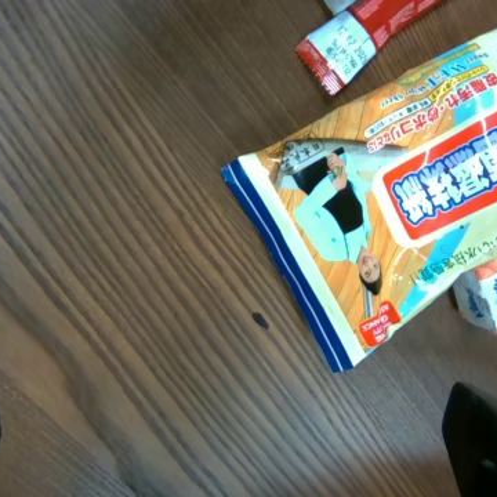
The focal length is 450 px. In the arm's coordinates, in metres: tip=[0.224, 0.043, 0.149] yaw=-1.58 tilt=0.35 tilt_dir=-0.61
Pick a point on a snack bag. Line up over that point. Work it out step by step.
Snack bag: pixel (494, 151)
Where the gripper would land: (162, 259)
Offset right in the image ~ 0.172 m
Offset up in the image ~ 0.062 m
Image right, in the arm's axes = (cos(yaw), sin(yaw)) = (cos(-1.58), sin(-1.58)) = (-0.009, -1.000)
Image up, in the arm's axes = (-sin(yaw), cos(yaw)) = (1.000, -0.009)
Move = offset right * image right + offset up * image up = 0.172 * (-0.009, -1.000) + 0.062 * (1.000, -0.009) = (0.060, -0.173) m
New position = tip + move = (0.224, 0.043) + (0.060, -0.173) = (0.284, -0.130) m
Distance to move = sqrt(0.060**2 + (-0.173)**2) = 0.183 m
Already lined up (within 0.02 m)? 0.183 >= 0.02, so no
